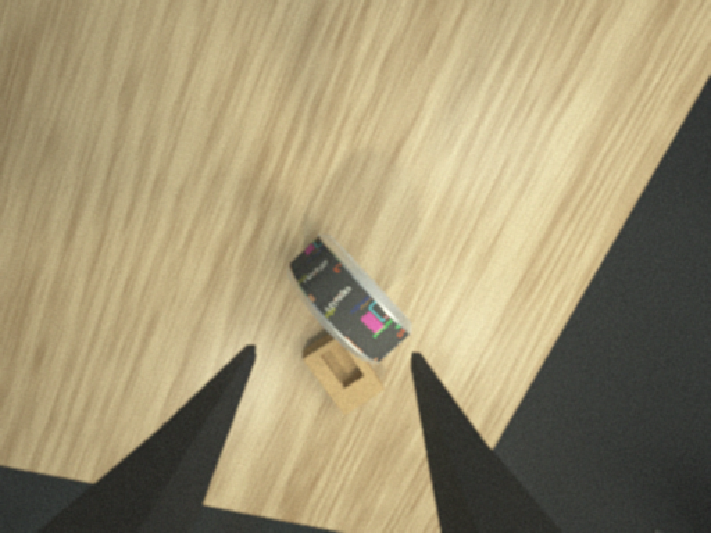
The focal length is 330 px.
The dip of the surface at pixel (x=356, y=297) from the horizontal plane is 17 deg.
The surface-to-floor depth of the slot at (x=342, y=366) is 1.1 centimeters.
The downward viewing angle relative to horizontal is 73 deg.
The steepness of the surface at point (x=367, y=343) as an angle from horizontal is 16 deg.
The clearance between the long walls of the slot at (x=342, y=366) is 1.9 centimeters.
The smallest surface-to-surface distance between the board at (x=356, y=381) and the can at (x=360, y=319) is 0.7 centimeters.
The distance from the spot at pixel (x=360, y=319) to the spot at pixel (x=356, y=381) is 10.9 centimeters.
